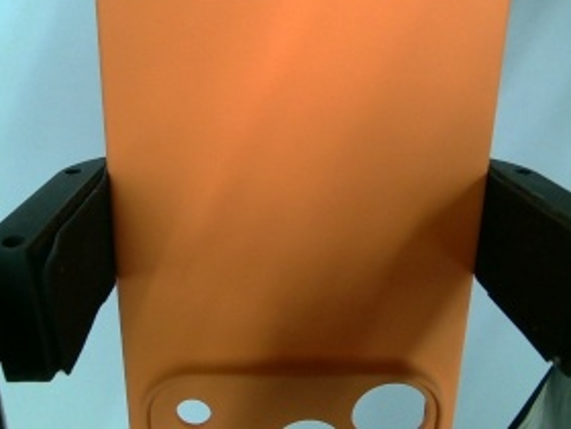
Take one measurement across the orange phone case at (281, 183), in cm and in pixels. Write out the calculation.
Physical size ≈ 6.9 cm
Edge pixels: (113, 183), (482, 183)
Size in the image = 482 − 113 = 369 px
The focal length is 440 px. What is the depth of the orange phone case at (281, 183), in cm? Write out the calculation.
Depth = focal length × physical size / size in the image = 440 × 6.9 / 369 = 8.2 cm
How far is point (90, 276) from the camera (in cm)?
7.7
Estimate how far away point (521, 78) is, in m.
0.212
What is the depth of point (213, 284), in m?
0.086
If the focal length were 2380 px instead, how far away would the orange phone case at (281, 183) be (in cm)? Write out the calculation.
Depth = focal length × physical size / size in the image = 2380 × 6.9 / 369 = 44.5 cm
